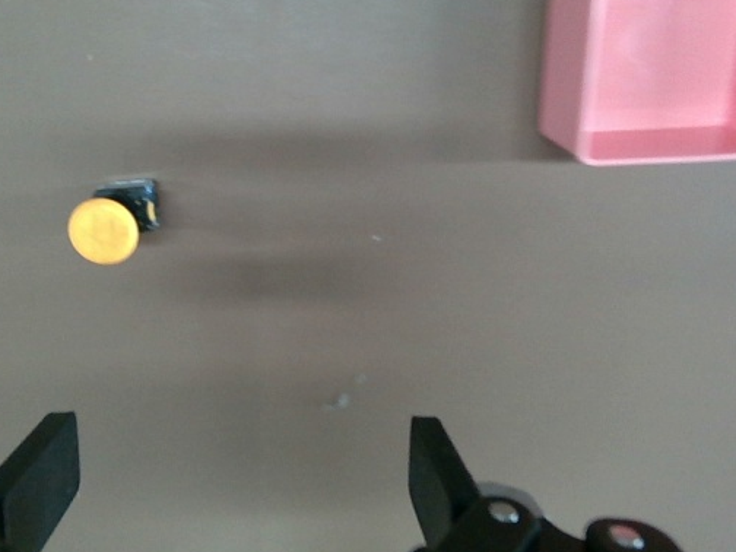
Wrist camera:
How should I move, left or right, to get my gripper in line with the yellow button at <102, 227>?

left

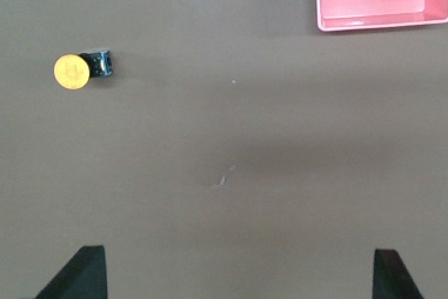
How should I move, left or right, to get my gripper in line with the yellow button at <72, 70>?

left

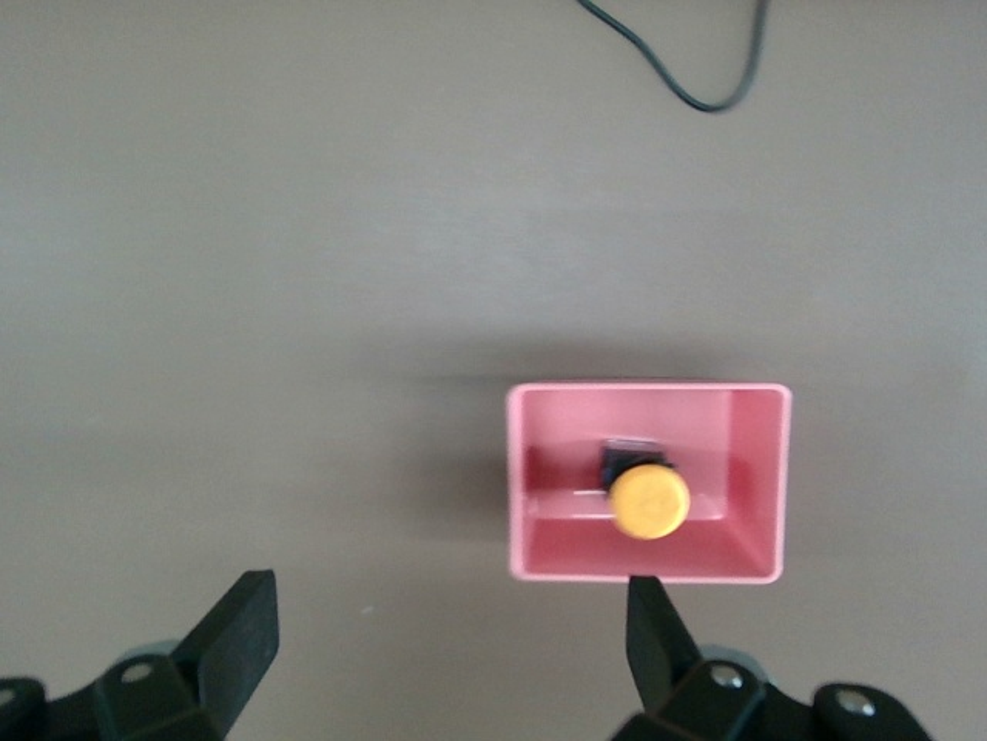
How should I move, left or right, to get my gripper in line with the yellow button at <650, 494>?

right

